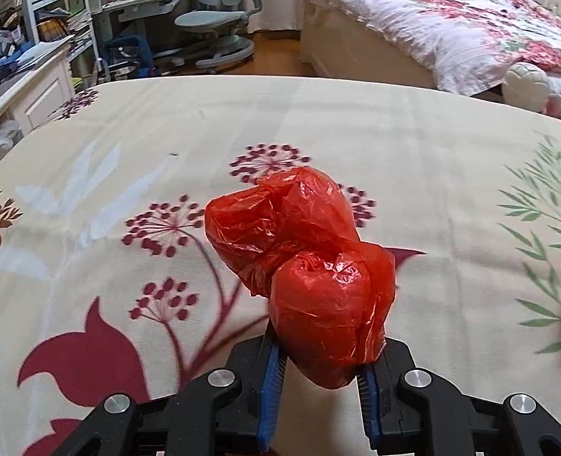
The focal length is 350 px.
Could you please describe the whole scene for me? A black gripper holds a crumpled red plastic bag above a pale surface printed with dark red and green plant designs. In the background there is an office-style chair, some shelving and what looks like a bed with a floral cover.
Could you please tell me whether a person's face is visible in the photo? No, there is no face in view.
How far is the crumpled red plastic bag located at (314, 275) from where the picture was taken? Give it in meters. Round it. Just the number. 0.09
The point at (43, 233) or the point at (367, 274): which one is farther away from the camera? point at (43, 233)
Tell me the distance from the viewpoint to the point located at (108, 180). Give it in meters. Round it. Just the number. 0.24
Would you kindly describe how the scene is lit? Fairly bright, soft indoor light.
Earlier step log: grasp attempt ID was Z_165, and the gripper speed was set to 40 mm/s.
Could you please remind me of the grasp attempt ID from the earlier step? It was Z_165.
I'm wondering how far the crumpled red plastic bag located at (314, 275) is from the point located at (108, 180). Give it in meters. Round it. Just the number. 0.21
